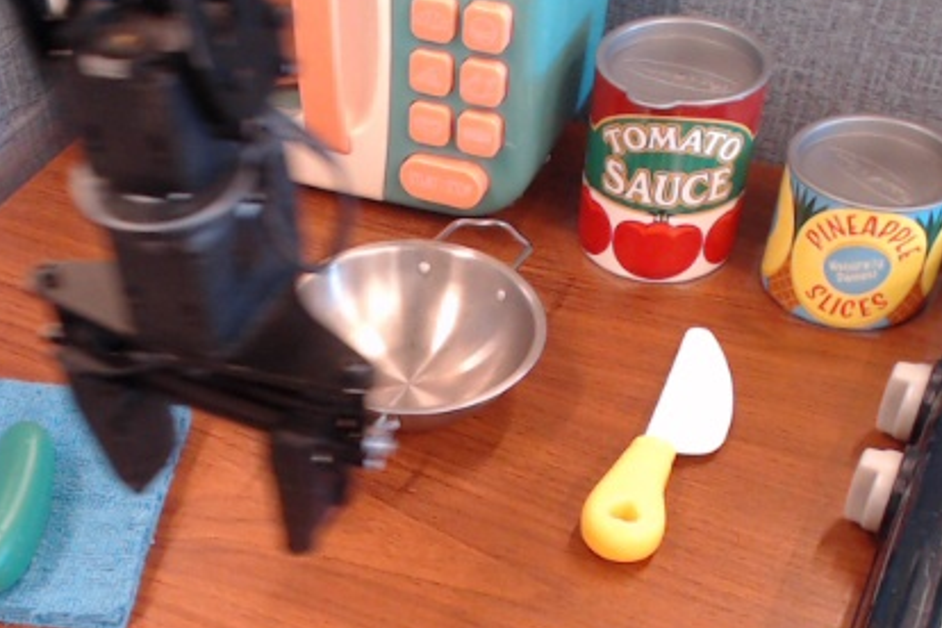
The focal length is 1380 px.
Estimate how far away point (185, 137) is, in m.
0.292
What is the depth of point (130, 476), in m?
0.393
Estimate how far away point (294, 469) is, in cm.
34.6
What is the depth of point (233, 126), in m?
0.296
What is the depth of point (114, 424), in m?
0.377
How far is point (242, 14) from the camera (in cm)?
28.6
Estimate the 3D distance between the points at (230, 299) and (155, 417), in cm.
7.4
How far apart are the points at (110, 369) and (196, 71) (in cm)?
10.1
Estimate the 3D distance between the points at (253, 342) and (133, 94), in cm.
7.3
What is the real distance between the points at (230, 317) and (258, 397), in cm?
2.8
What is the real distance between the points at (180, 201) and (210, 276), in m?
0.021
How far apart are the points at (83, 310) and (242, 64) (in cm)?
9.1
